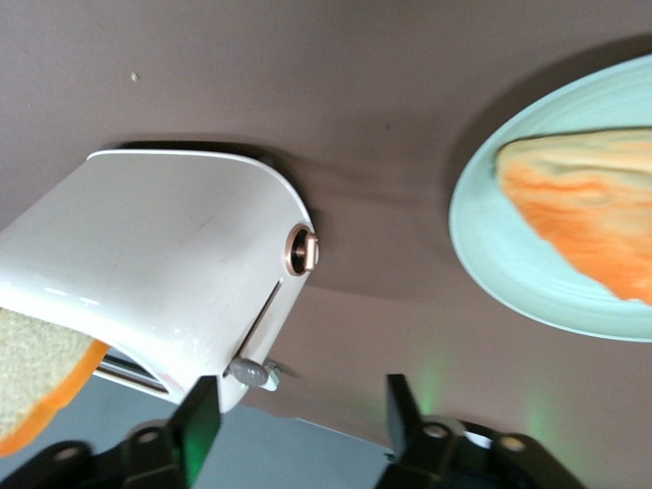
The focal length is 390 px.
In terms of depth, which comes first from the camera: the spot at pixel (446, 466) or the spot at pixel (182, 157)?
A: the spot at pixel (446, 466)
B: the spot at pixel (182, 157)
A
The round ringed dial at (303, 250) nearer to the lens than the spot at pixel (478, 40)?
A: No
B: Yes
A
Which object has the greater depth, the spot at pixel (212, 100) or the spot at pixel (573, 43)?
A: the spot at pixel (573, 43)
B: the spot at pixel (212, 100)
B
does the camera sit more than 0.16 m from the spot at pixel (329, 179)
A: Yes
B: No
A
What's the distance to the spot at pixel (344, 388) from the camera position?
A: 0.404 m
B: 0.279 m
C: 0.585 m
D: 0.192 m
C
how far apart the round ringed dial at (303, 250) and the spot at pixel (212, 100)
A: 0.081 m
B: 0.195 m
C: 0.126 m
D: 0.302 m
C
